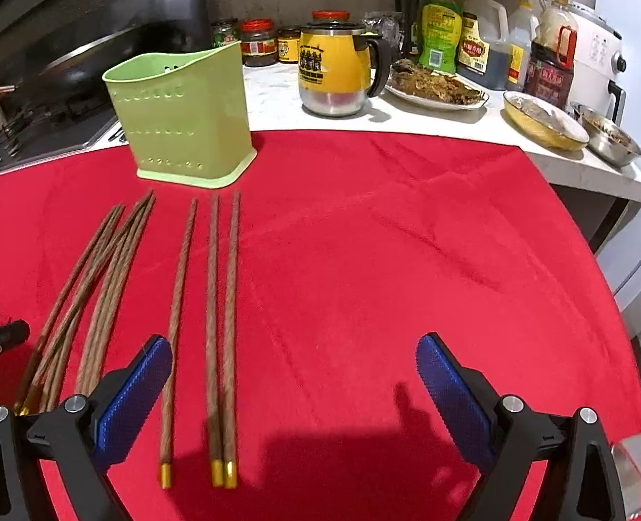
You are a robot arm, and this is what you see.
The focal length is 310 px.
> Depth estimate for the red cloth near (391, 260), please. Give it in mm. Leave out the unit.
240
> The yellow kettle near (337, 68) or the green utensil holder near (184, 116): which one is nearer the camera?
green utensil holder
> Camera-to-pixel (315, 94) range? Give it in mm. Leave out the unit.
382
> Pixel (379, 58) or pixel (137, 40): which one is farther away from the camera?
pixel (137, 40)
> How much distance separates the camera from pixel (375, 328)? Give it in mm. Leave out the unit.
203
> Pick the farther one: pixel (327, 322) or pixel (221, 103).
pixel (221, 103)
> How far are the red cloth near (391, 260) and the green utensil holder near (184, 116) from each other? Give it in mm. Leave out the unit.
220
